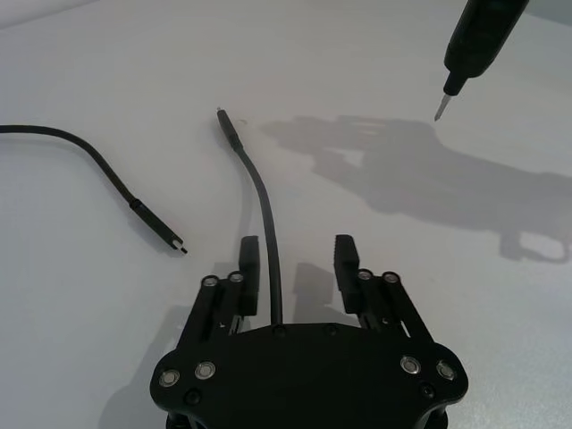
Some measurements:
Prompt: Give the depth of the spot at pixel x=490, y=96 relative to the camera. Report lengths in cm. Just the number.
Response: 32.3

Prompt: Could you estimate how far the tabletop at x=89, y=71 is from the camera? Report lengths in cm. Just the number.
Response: 25.7

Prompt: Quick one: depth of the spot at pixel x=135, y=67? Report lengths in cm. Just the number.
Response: 27.3

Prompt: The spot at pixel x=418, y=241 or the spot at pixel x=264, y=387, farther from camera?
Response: spot at pixel x=418, y=241

